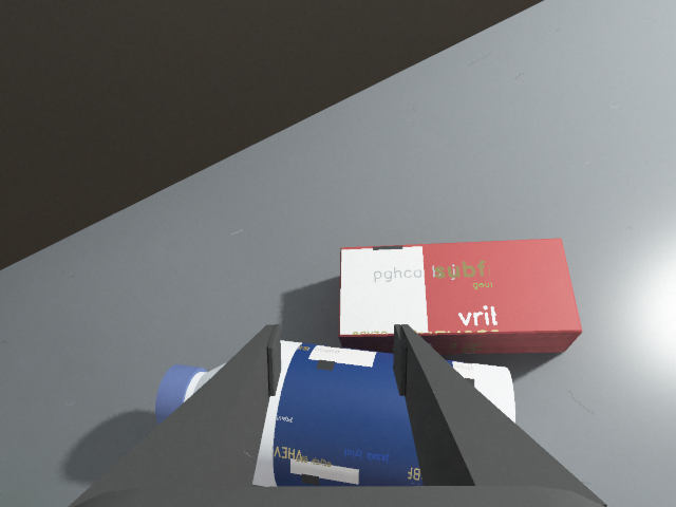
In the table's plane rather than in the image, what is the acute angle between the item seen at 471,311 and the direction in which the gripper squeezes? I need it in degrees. ~1 deg
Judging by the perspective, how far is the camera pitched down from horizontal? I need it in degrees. ~60 deg
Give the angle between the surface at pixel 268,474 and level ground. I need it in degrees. ~62 deg
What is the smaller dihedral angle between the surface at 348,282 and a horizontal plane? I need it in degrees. ~0 deg
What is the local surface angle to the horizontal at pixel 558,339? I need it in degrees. ~90 deg
